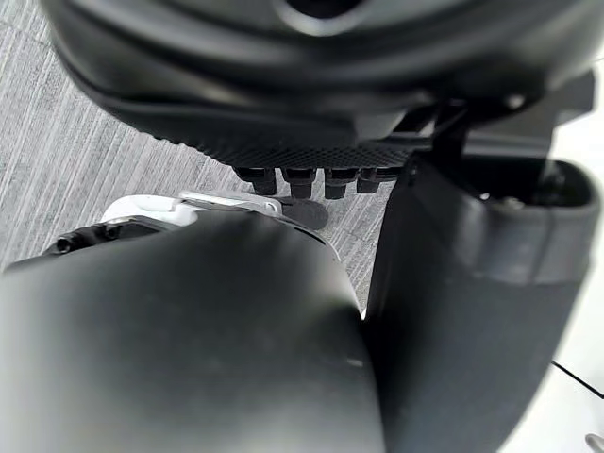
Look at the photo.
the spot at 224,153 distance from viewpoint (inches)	3.0
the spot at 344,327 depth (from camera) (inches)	3.2
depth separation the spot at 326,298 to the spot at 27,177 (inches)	18.1
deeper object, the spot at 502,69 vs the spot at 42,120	spot at 42,120
